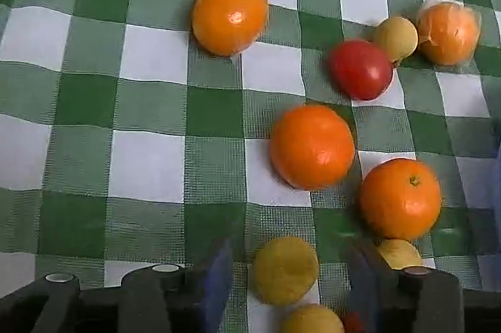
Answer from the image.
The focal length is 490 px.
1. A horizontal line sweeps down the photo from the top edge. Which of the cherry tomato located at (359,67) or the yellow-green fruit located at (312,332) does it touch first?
the cherry tomato
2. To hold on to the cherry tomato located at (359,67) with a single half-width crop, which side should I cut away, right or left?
left
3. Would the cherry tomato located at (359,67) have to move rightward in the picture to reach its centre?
no
